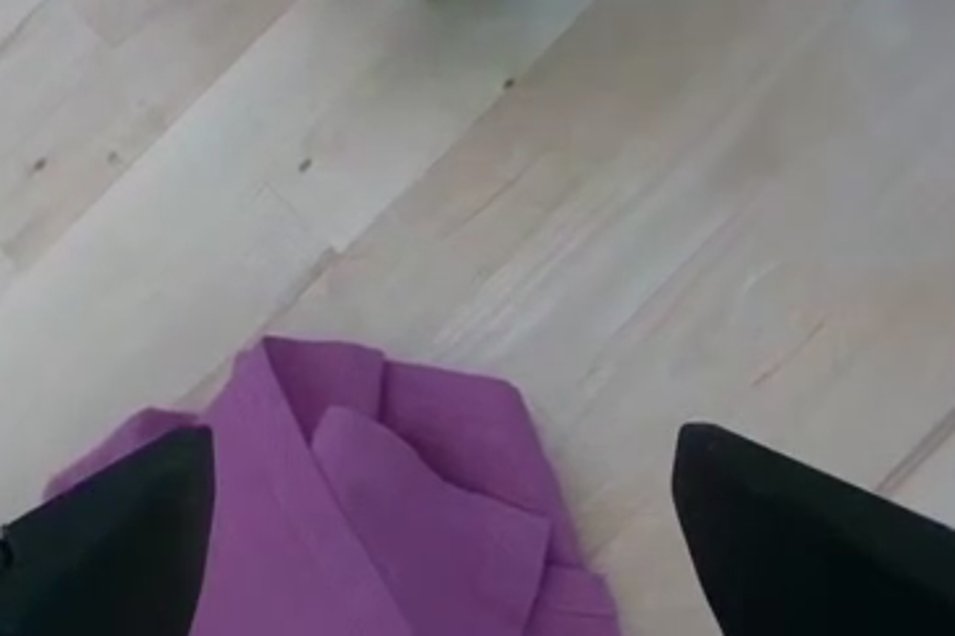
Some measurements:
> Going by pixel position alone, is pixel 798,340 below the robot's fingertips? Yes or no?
No.
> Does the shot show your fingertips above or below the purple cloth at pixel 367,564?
Above.
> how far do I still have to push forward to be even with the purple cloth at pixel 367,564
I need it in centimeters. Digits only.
10.0
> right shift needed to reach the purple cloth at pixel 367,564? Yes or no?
No.
